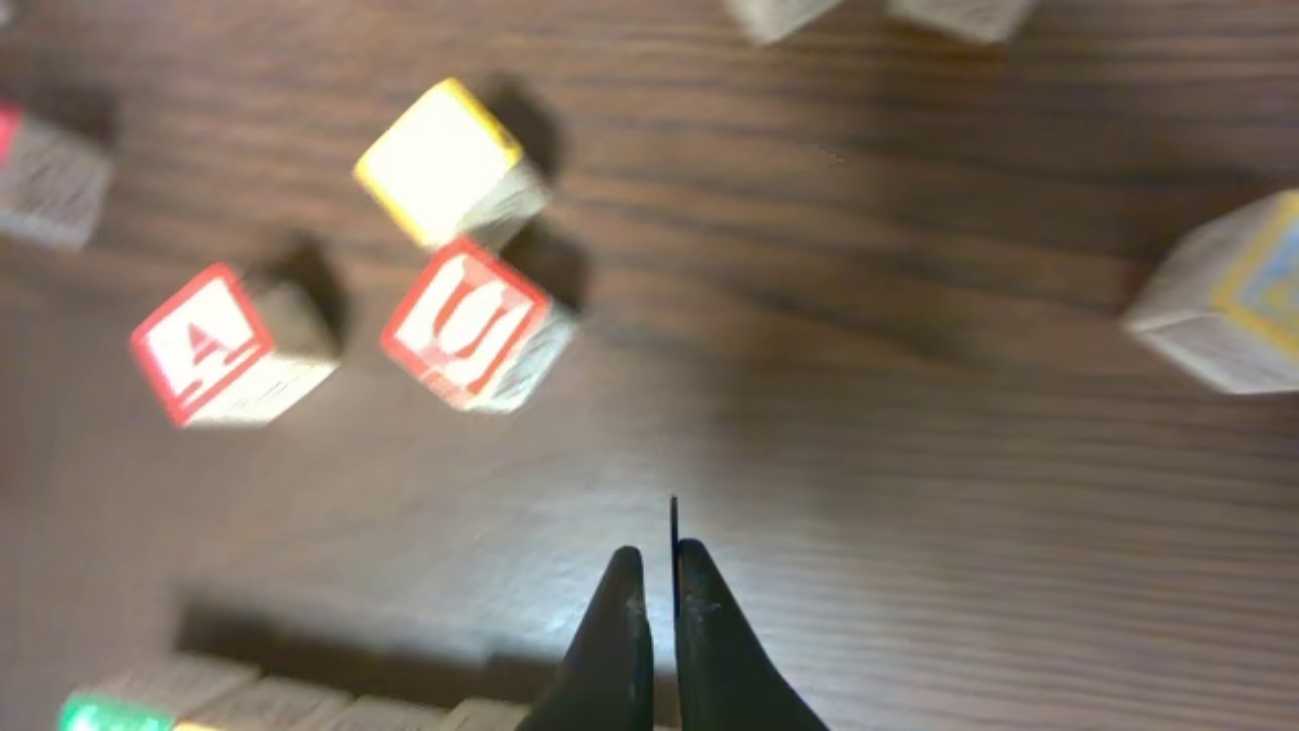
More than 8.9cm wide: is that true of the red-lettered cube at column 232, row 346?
No
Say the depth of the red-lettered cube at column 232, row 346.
About 16.2cm
